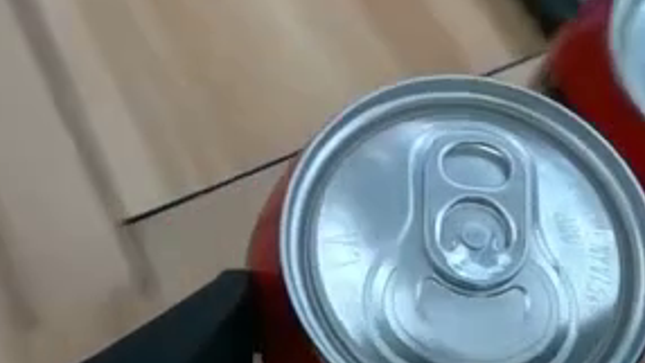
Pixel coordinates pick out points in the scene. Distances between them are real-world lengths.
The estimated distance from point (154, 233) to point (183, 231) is 0.009 meters.
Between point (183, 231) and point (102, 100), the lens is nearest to point (183, 231).
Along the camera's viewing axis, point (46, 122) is 0.293 meters out.
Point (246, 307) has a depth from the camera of 0.097 meters.
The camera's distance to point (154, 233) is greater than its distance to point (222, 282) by 0.128 meters.
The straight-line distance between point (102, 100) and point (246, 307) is 0.221 meters.
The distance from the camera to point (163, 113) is 0.299 meters.
